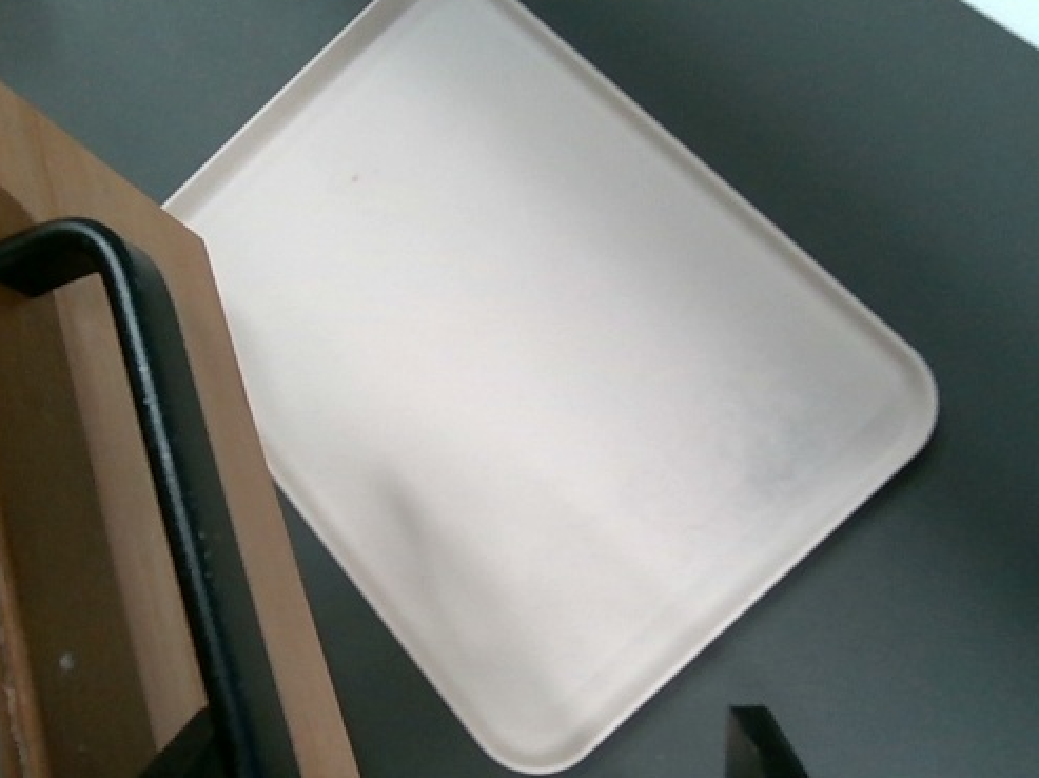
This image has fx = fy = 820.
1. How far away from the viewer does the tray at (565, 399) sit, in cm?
Around 40.8 centimeters.
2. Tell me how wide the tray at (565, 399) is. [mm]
376 millimeters wide.
